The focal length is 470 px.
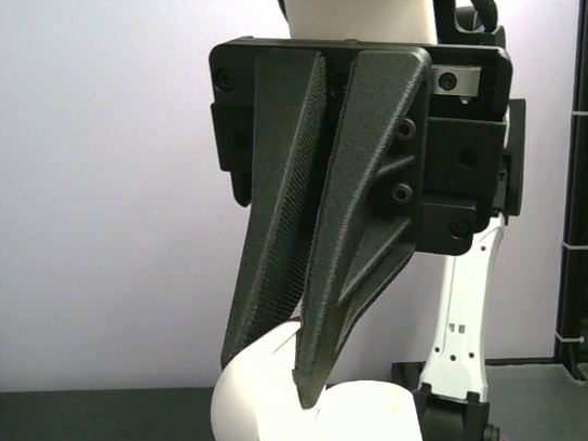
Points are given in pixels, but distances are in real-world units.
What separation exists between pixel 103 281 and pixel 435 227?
74.3 cm

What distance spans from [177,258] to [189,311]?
3.54 inches

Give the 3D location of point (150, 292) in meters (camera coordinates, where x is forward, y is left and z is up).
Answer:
(0.795, 0.227, -0.116)

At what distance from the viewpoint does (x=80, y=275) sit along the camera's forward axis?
806 mm

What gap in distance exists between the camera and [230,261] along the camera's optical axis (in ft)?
2.52

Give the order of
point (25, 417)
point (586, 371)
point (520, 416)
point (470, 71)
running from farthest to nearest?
point (25, 417) > point (586, 371) > point (520, 416) > point (470, 71)

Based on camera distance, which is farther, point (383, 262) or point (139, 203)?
point (139, 203)

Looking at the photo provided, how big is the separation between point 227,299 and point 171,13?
0.43 m

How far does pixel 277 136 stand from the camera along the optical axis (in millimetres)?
125

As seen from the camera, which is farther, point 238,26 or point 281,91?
point 238,26

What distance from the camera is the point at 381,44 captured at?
0.14m

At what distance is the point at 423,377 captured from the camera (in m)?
0.45

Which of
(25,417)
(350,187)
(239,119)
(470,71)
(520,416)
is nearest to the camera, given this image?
(350,187)

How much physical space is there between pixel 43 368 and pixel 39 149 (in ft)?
1.20

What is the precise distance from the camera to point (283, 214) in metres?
0.12

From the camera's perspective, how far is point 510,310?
29.02 inches

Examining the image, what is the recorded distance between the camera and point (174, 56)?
70.8 centimetres

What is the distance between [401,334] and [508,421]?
21.7 centimetres

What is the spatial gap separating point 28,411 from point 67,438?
118 millimetres

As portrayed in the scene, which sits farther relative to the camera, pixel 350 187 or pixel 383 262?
pixel 383 262

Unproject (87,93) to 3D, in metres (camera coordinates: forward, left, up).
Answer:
(0.738, 0.300, 0.187)

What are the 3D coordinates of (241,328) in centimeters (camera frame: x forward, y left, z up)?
(11.2, 1.2, -2.5)

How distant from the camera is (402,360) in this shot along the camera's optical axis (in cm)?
78.5
